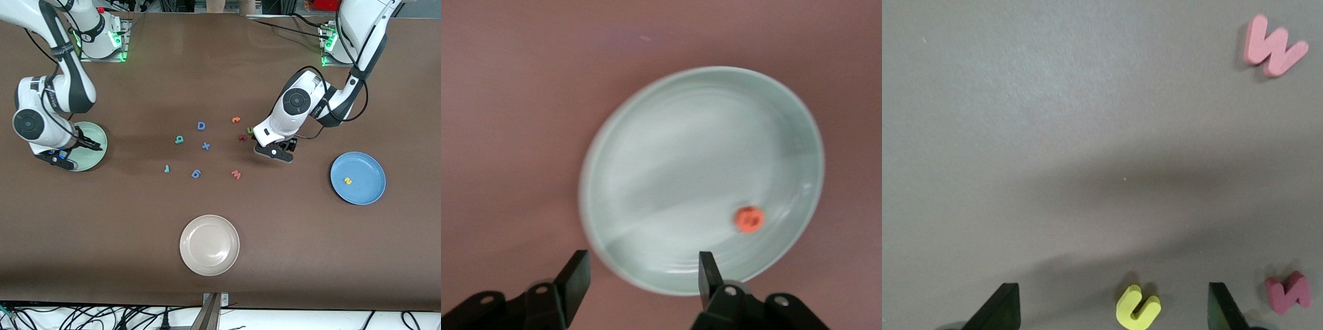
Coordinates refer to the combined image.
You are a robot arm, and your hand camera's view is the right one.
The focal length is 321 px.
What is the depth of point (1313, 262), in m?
0.21
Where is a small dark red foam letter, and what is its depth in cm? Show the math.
Position in the image: (1288, 293)
Opposite edges: (1268, 298), (1309, 287)
Span in the image = sqrt((1309 - 1268)^2 + (298 - 287)^2) = 42 px
True span ≈ 2.8 cm
Depth = focal length * true span / span in the image = 321 * 2.8 / 42 = 21.4 cm
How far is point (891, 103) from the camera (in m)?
0.18
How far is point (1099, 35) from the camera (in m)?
0.18
